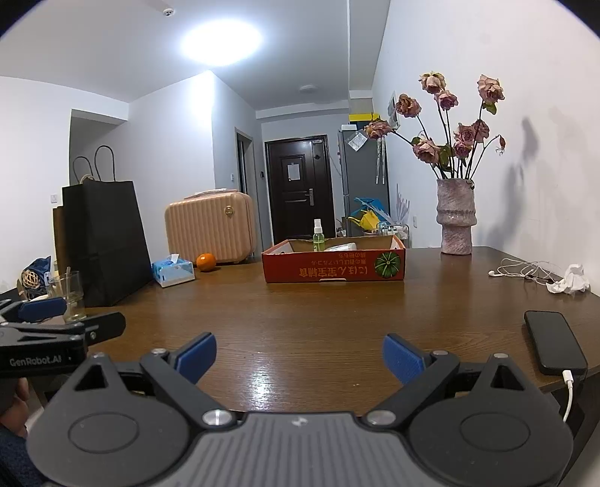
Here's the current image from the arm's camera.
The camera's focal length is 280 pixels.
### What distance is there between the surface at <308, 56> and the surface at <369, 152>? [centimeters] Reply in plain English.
As the crow flies, the surface at <308, 56> to the surface at <369, 152> is 145.7 cm.

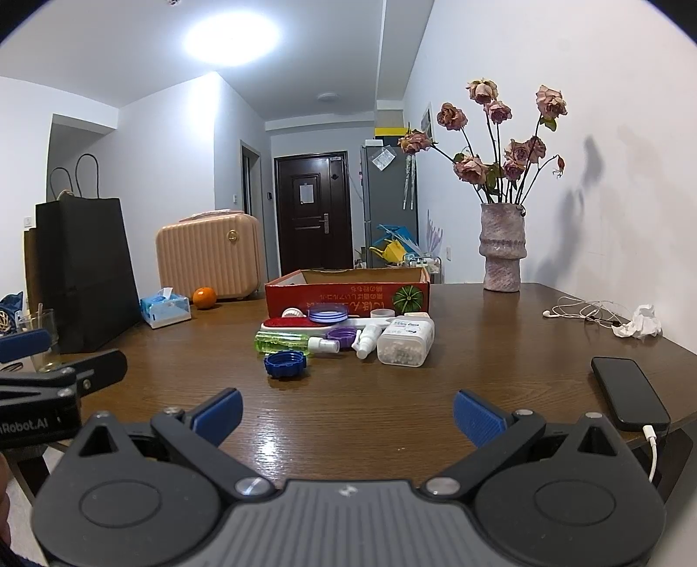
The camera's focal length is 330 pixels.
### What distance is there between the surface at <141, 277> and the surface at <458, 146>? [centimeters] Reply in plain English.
As the crow flies, the surface at <141, 277> to the surface at <458, 146> is 325.5 cm.

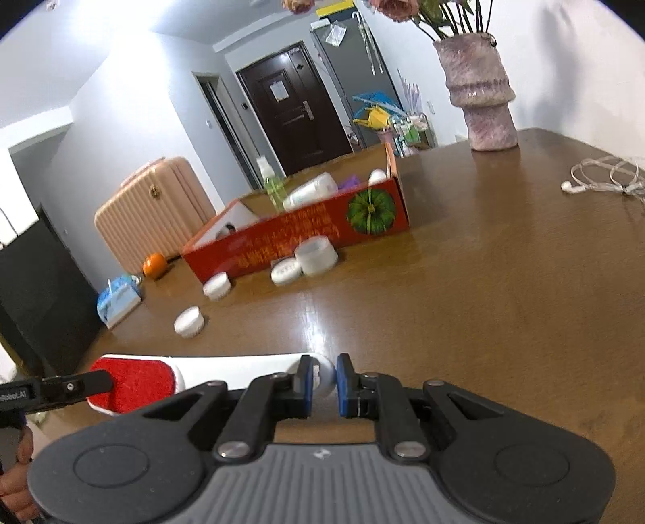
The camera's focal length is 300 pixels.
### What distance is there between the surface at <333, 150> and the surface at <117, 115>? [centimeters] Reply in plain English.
As the crow flies, the surface at <333, 150> to the surface at <117, 115> is 330.9 cm.

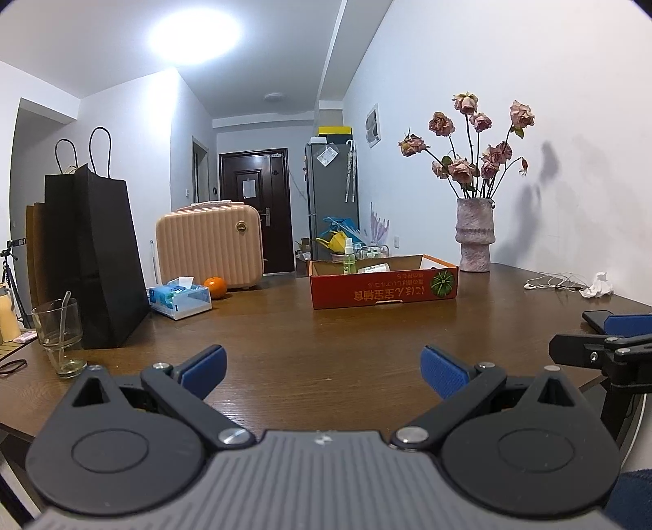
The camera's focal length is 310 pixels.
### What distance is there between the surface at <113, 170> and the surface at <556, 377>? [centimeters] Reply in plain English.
As the crow flies, the surface at <113, 170> to the surface at <556, 377> is 358.4 cm.

